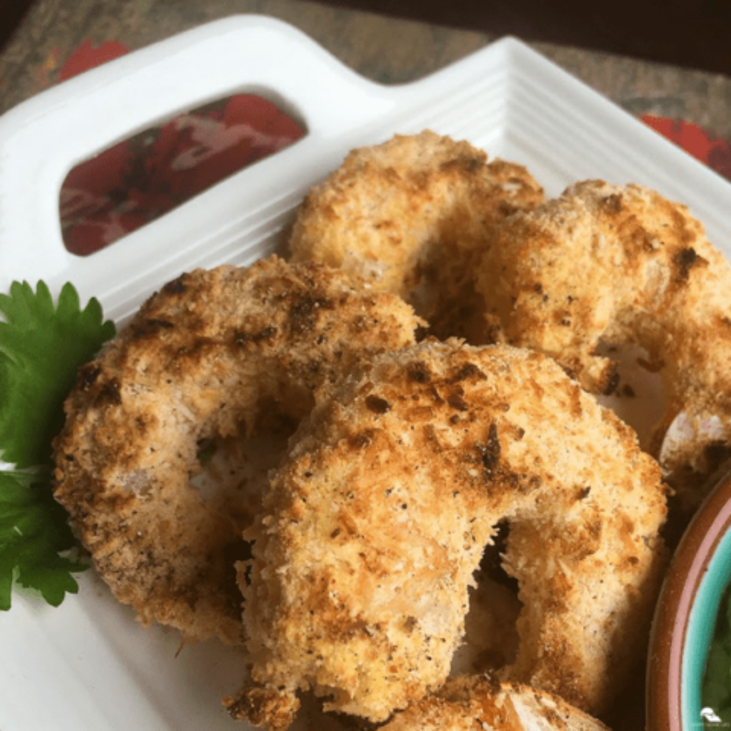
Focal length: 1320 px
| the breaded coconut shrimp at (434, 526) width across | 60 millimeters. |
